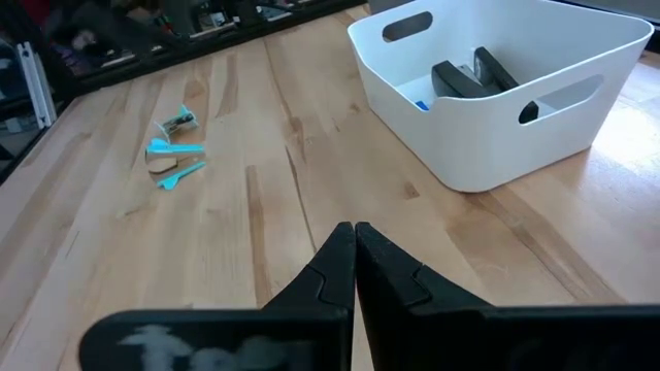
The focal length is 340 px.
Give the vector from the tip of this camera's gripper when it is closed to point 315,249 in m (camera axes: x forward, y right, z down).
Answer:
(0.128, -0.020, 0.027)

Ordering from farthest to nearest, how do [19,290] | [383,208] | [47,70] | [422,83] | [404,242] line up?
[47,70]
[422,83]
[19,290]
[383,208]
[404,242]

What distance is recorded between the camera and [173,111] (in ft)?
1.55

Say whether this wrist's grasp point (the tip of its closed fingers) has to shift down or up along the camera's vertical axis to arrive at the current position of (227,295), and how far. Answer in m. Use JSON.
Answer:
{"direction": "down", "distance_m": 0.056}

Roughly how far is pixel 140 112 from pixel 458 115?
0.47 m

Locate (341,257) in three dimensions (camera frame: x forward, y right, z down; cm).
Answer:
(7.9, 0.3, 1.7)

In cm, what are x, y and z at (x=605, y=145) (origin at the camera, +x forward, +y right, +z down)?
(24.6, 20.6, -3.0)

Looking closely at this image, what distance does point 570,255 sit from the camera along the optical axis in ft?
0.63

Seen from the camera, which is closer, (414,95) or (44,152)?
(414,95)

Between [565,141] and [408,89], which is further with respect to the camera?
[408,89]

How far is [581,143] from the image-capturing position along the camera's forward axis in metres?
0.24

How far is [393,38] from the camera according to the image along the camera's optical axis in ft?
1.15

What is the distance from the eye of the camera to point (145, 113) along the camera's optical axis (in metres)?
0.49

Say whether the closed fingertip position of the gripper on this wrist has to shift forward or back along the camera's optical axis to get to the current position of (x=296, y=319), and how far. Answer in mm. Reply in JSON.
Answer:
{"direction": "back", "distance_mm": 75}

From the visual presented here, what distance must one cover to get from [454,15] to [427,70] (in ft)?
0.19

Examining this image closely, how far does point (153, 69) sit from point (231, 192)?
1.529 ft

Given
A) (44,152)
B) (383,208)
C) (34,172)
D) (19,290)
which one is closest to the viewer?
(383,208)

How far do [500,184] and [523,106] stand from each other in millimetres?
68

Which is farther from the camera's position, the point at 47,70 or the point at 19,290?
the point at 47,70

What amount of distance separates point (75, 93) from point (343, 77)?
533 millimetres

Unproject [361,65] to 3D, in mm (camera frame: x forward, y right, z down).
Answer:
(312, 31, -113)

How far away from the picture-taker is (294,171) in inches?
12.16

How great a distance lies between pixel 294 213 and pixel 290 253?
0.125ft

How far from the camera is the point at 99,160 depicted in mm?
414

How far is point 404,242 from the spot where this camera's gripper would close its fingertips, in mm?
124

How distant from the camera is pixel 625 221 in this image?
0.20m

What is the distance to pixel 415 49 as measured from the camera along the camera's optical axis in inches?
13.95
